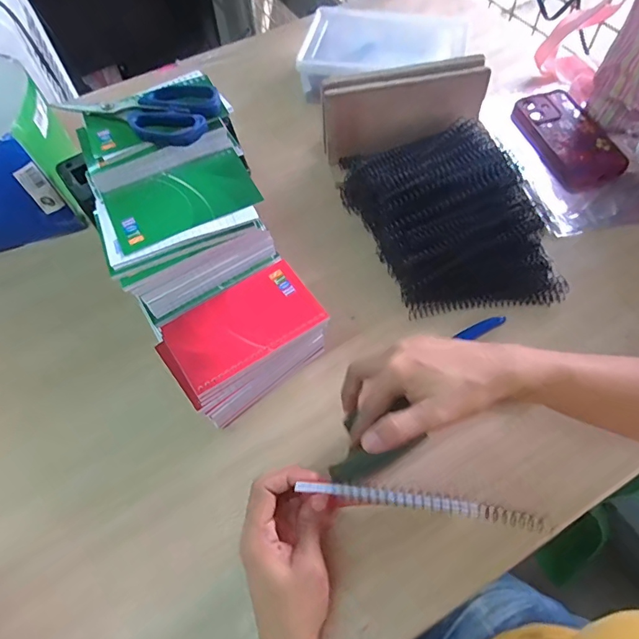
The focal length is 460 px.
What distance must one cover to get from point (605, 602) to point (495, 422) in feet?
3.44

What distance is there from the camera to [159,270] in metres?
0.40

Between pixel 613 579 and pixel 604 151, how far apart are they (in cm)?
105.9

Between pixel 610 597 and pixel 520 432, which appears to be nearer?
pixel 520 432

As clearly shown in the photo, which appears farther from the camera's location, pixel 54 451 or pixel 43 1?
pixel 43 1

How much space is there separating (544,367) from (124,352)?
1.366 feet

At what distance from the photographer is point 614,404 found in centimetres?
34.4

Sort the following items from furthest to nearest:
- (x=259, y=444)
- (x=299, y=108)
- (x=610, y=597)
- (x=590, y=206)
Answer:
(x=610, y=597), (x=299, y=108), (x=590, y=206), (x=259, y=444)

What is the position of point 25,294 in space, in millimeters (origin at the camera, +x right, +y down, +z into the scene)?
(-356, -30, 557)

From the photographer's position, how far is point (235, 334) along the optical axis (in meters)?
0.40

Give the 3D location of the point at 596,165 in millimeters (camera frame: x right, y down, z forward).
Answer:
(353, -196, 585)

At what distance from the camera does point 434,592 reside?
0.35 metres

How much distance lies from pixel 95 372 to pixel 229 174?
260mm

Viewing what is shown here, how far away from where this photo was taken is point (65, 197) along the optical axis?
1.774 feet

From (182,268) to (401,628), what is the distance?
13.46 inches

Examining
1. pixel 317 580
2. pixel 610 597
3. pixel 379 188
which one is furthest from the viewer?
pixel 610 597

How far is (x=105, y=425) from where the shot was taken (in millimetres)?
446

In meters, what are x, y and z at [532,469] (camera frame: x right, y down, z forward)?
(0.191, 0.135, 0.412)

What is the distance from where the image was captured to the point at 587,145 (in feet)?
1.99

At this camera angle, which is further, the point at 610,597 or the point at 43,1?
the point at 43,1

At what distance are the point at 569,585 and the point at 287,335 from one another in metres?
1.20

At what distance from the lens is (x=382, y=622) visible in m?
0.36

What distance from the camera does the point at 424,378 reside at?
33.0cm
